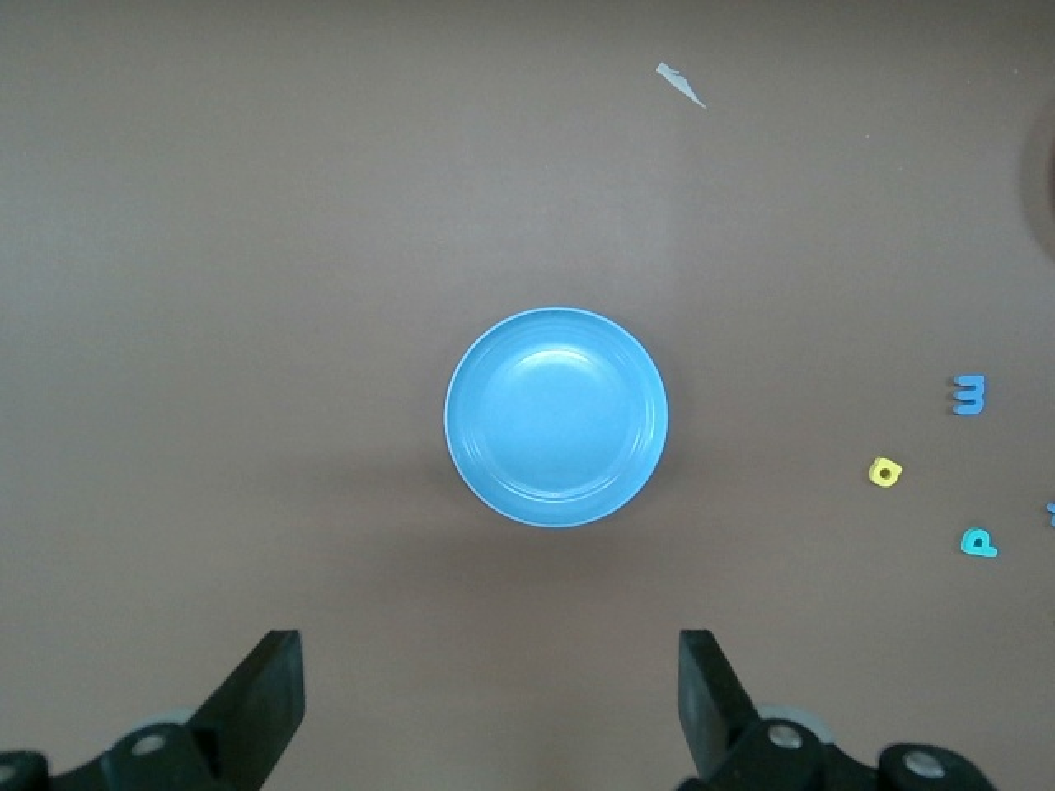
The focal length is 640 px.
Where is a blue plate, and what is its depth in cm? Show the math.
Location: (554, 419)
Edge pixels: (445, 416), (666, 416)
Apparent span = 666 − 445 = 221 px
True span ≈ 19.5 cm
Depth = focal length × true span / apparent span = 640 × 19.5 / 221 = 56.5 cm
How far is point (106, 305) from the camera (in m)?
0.57
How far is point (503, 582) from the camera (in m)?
0.61
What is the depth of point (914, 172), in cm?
56.6
